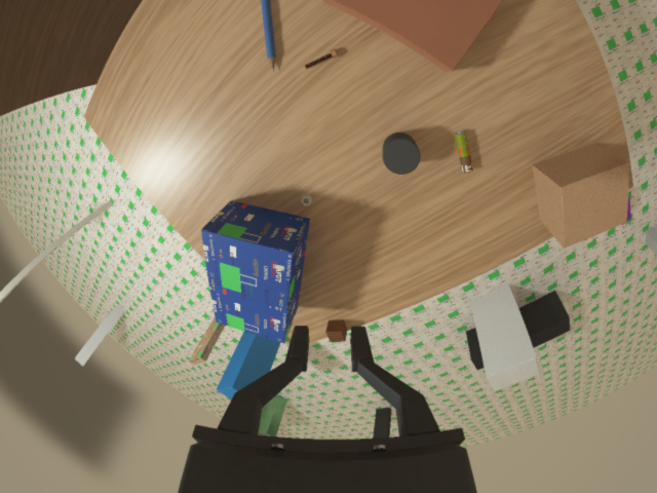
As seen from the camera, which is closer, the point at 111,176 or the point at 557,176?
the point at 557,176

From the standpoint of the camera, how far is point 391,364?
2094 mm

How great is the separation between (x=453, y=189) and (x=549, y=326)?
5.307 ft

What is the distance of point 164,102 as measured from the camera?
1.078 feet

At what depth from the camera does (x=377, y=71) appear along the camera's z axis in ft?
0.89

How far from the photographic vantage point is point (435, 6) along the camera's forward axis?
7.40 inches

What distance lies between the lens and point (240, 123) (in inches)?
13.20

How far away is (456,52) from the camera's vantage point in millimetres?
211

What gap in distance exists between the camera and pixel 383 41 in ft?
0.82

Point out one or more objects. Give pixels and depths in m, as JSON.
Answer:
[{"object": "block", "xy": [337, 331], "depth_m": 0.485}, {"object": "nut", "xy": [306, 202], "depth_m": 0.381}, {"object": "battery", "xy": [463, 151], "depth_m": 0.291}, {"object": "pen", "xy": [268, 32], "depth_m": 0.254}, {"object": "cylinder", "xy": [400, 153], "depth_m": 0.288}, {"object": "bolt", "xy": [322, 59], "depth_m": 0.269}]

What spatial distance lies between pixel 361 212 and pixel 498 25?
30.5 centimetres

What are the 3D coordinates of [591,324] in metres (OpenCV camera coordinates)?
(2.148, 0.632, 1.513)

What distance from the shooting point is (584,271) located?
1298 millimetres

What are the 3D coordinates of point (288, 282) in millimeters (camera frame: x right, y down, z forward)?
(-51, 47, 357)

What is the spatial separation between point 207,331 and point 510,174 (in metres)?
2.00

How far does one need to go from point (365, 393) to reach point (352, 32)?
9.140 feet

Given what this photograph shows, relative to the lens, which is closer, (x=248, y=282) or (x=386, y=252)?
(x=248, y=282)

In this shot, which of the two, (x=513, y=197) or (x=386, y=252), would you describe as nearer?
(x=513, y=197)
